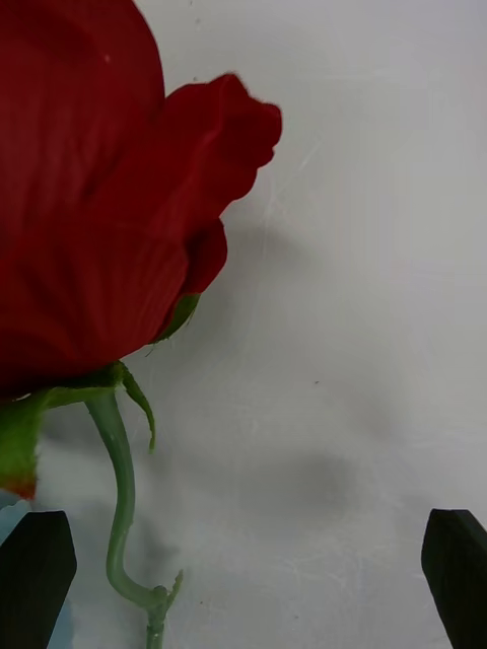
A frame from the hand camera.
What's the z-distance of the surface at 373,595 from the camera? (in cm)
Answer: about 13.5 centimeters
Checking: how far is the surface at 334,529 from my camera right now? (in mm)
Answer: about 130 millimeters
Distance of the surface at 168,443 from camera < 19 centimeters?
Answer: yes
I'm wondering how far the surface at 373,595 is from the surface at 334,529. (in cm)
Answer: about 3.0 centimeters
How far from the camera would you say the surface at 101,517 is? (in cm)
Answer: about 12.8 centimeters
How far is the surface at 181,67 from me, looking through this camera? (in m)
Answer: about 0.102 meters
